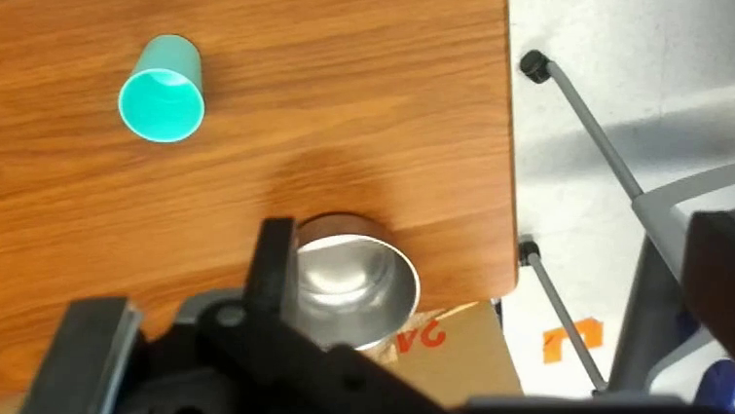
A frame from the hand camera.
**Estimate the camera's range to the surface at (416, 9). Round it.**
47 cm.

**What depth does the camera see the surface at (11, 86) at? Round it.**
47 cm.

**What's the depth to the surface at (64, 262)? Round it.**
55 cm.

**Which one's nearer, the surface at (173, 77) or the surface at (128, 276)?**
The surface at (173, 77).

